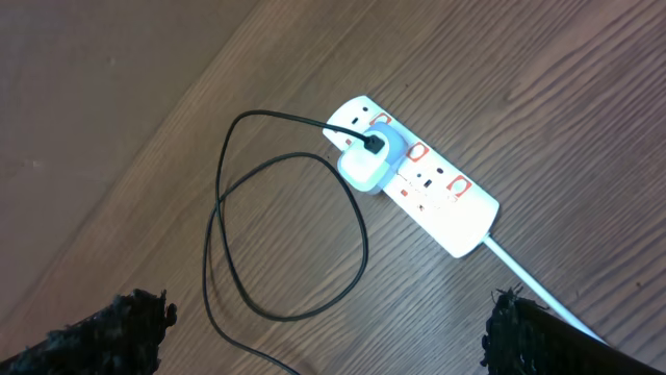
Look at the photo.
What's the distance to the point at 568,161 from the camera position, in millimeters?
approximately 310 millimeters
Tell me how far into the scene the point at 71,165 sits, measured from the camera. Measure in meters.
approximately 0.516 meters
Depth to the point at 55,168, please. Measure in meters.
approximately 0.505 meters
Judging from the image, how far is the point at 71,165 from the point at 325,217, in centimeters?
approximately 41.5 centimeters
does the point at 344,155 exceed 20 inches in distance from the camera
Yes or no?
no
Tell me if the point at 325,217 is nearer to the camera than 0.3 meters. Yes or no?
no
